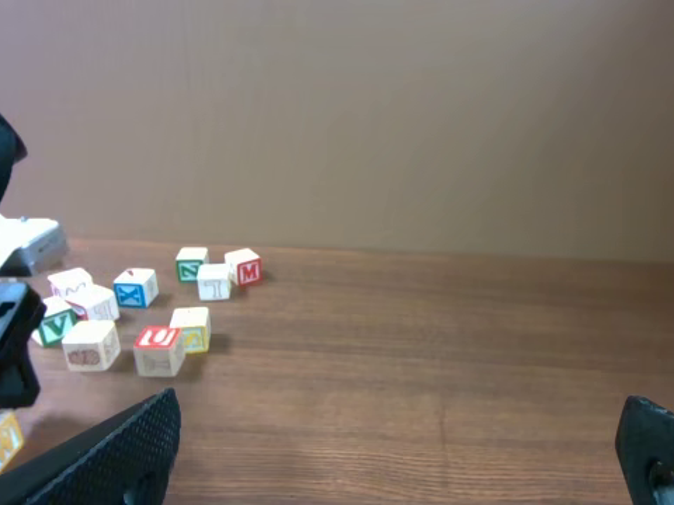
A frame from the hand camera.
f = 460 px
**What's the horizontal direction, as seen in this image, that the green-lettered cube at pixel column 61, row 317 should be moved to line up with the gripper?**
right

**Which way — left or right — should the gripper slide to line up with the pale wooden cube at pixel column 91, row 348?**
left

